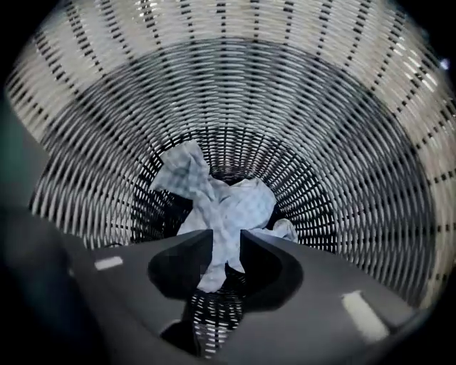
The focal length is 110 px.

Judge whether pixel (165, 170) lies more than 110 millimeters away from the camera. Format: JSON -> {"estimate": true}
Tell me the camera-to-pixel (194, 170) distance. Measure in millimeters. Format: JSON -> {"estimate_mm": 190}
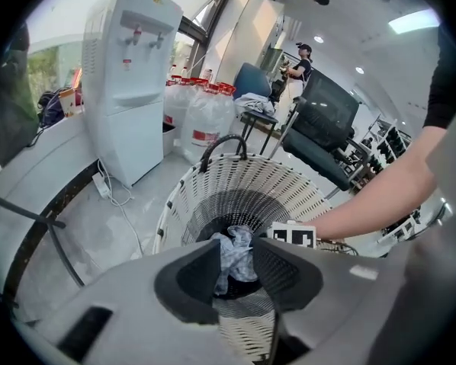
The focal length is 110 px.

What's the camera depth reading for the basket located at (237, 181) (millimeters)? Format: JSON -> {"estimate_mm": 353}
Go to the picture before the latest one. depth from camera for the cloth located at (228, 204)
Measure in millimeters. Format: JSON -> {"estimate_mm": 177}
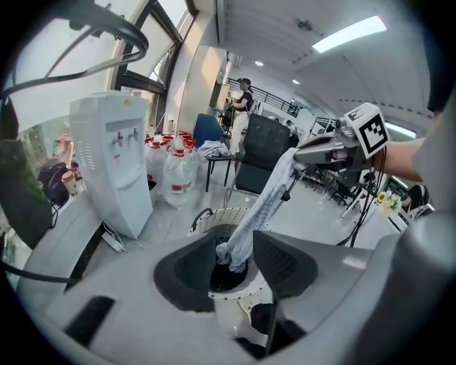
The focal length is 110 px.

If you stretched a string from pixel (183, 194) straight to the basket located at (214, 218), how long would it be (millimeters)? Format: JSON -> {"estimate_mm": 511}
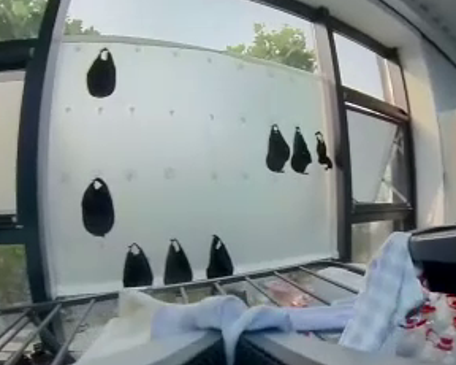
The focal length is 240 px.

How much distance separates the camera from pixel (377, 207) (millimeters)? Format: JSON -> {"estimate_mm": 1602}
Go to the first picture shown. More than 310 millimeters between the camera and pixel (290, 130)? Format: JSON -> {"estimate": false}
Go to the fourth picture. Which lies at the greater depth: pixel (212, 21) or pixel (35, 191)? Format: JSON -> {"estimate": "pixel (212, 21)"}
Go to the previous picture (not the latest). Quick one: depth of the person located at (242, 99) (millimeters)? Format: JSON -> {"estimate_mm": 1771}
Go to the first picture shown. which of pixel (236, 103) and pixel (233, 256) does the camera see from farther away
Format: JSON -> {"estimate": "pixel (233, 256)"}
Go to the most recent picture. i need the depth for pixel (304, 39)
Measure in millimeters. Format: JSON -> {"estimate_mm": 1588}
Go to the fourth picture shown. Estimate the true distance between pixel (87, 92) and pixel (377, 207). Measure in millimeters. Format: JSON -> {"estimate_mm": 1958}
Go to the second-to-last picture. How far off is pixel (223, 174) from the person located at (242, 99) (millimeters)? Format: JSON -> {"estimate_mm": 1485}
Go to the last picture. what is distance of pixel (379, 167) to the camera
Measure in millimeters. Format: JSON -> {"estimate_mm": 1779}
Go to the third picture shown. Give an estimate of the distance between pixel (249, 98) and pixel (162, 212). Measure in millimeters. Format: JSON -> {"estimate_mm": 2276}
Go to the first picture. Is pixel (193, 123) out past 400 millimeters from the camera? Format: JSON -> {"estimate": false}
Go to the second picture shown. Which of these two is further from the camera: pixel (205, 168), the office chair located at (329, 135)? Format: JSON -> {"estimate": "office chair located at (329, 135)"}
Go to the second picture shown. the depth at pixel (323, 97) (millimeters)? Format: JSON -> {"estimate_mm": 570}
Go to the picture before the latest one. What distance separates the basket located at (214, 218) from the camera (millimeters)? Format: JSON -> {"estimate_mm": 536}
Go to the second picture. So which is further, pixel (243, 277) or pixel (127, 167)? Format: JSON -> {"estimate": "pixel (127, 167)"}
